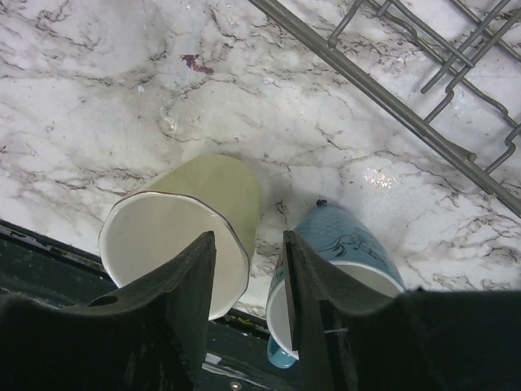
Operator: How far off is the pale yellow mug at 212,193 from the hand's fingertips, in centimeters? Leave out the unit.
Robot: 3.5
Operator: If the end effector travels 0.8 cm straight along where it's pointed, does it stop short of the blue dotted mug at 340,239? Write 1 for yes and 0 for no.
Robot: 1
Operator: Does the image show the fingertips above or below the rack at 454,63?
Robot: below
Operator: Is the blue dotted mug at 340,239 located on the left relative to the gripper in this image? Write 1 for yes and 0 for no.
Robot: 0
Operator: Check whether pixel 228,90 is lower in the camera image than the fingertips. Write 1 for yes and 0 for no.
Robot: 0
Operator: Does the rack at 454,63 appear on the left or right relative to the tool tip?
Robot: right
